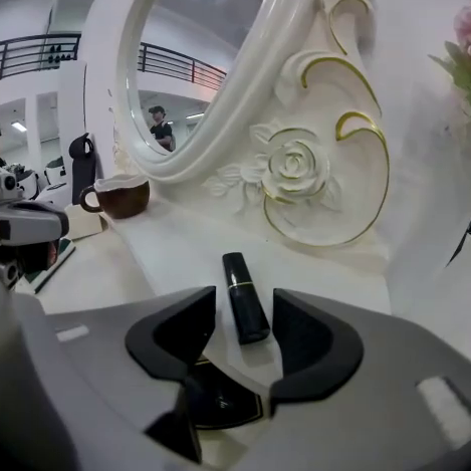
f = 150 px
grip width for the black lipstick (mm):
19
